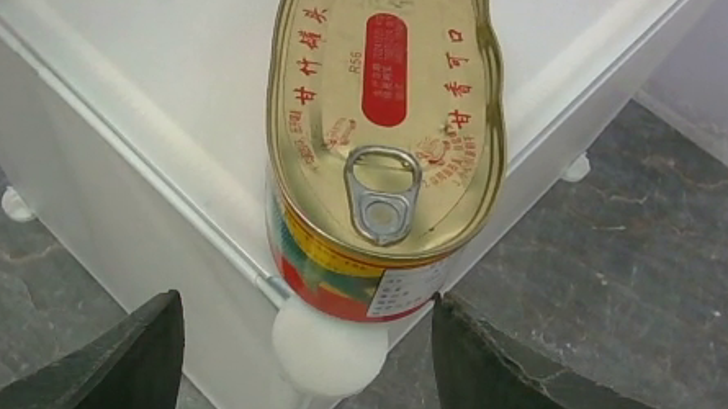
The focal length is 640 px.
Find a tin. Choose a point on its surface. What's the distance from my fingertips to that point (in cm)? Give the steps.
Where the fingertips would meet: at (305, 313), depth ≈ 14.9 cm
Tin: at (385, 84), depth ≈ 19.5 cm
Ahead = object depth - fingertip depth = 19.5 - 14.9 = 4.6 cm
Right of the fingertips ≈ 2.4 cm
Down from the fingertips ≈ -6.5 cm
Straight-line distance = √(ahead² + right² + down²) = √(4.6² + 2.4² + (-6.5)²) = 8.3 cm
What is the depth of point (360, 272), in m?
0.17
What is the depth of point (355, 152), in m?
0.18
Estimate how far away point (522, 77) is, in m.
0.26
